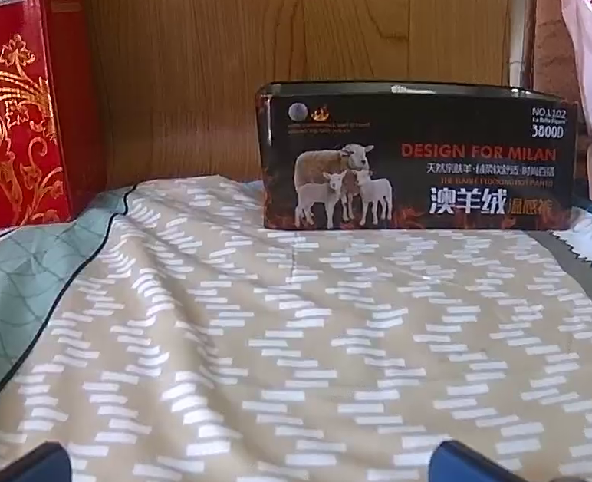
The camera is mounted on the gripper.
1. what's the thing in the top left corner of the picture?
red box with gold floral designs
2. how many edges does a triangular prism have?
a triangular prism has nine edges.
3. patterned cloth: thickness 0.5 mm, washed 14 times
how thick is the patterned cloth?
the patterned cloth is 0.5 mm thick.
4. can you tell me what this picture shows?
a black box with sheep printed on it sits on a beige patterned cloth in front of a wooden panel, with a red and gold box off to the left.
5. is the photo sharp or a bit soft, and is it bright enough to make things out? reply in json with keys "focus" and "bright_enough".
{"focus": "a bit soft", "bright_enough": true}
6. Is the open-topped black box @ column 419, row 158 or pixel column 246, row 19 the nearer one? Return JSON.
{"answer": "open-topped black box @ column 419, row 158"}
